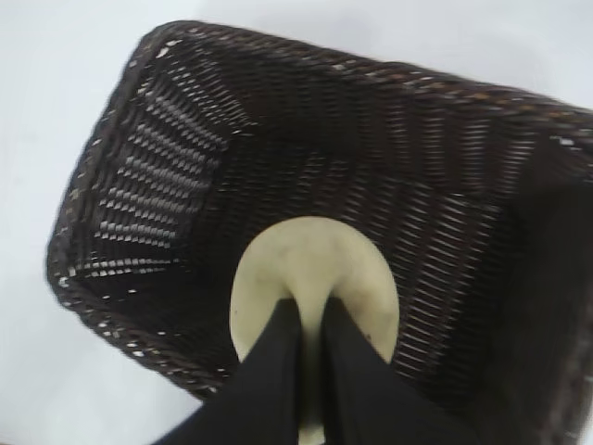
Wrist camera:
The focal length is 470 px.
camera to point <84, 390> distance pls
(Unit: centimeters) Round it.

Around 36 centimeters

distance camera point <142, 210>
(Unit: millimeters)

Around 334 millimeters

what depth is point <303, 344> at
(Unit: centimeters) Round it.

Around 10 centimeters

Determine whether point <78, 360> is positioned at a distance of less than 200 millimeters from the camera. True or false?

False

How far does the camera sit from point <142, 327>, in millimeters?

Around 266 millimeters

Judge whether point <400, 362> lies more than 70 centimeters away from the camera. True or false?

False

